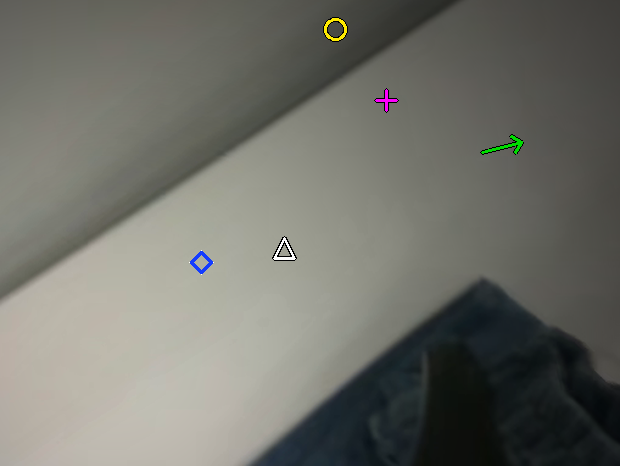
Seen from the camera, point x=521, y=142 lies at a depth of 0.524 meters.
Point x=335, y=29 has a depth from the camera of 0.590 meters.
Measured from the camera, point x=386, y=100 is 0.568 meters away.
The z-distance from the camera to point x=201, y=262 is 0.512 meters.
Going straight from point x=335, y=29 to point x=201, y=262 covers 0.219 meters.
